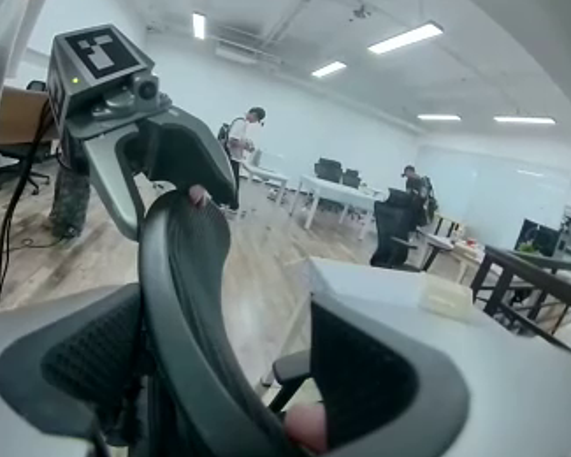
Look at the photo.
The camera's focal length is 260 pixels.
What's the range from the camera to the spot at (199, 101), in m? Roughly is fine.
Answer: Approximately 4.69 meters.
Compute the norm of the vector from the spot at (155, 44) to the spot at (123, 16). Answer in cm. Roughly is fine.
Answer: Approximately 111 centimeters.
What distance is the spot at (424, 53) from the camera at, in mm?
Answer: Approximately 3897 millimeters.
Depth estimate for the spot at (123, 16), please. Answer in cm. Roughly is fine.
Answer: Approximately 305 centimeters.
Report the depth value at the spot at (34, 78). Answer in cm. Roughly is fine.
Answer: Approximately 187 centimeters.
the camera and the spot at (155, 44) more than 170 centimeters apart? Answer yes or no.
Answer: Yes.
